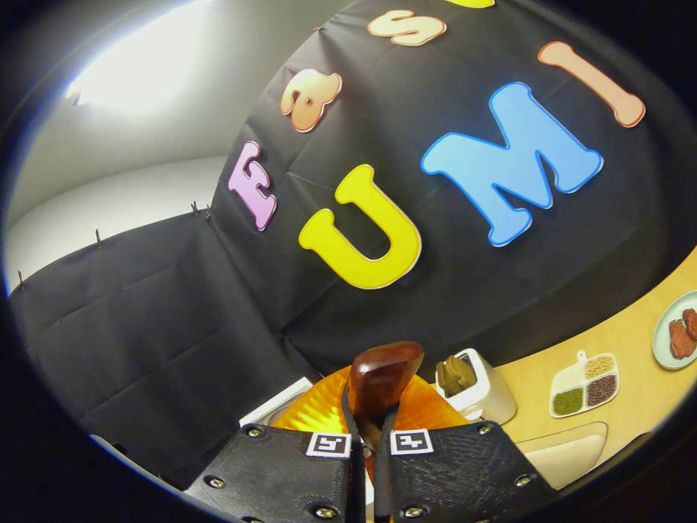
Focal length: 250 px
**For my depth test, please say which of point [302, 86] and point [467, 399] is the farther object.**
Point [302, 86]

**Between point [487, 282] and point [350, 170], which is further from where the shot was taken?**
Point [350, 170]

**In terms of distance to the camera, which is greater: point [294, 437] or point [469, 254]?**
Point [469, 254]

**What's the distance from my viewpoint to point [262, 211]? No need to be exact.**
~801 millimeters

